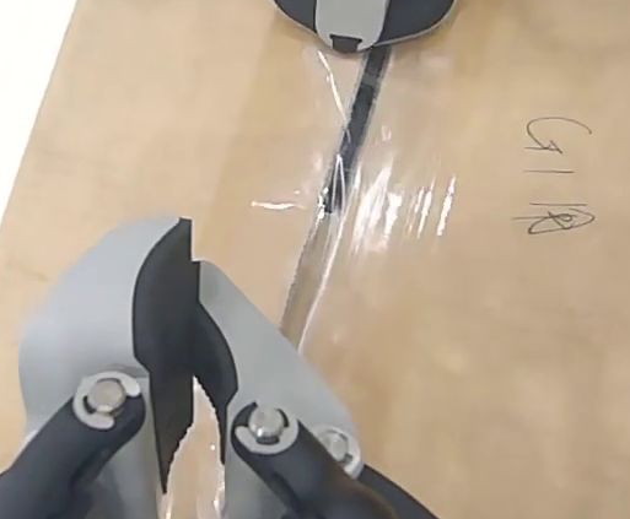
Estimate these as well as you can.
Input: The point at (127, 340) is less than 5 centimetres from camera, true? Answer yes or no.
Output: no
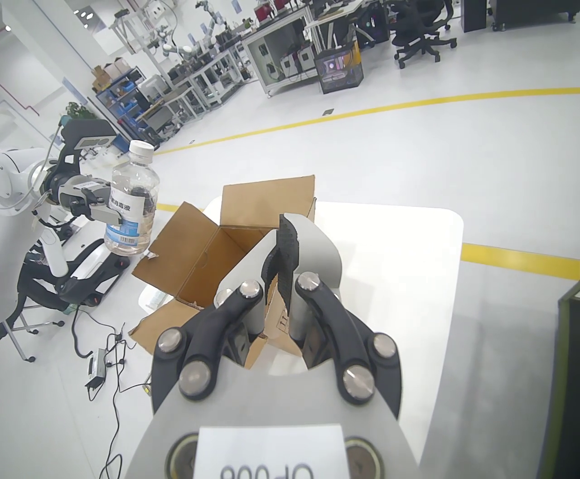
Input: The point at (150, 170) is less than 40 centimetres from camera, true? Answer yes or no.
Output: yes
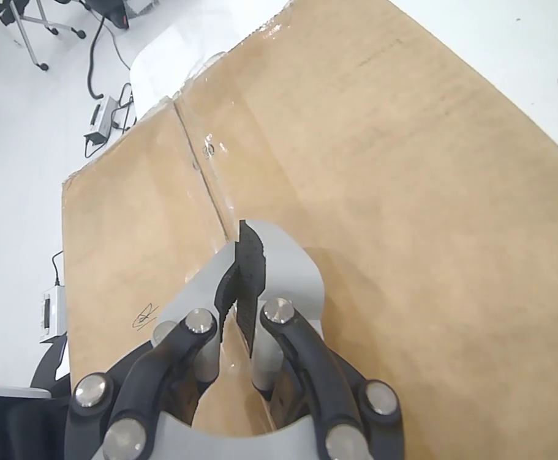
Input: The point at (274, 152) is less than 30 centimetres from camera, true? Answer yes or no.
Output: yes
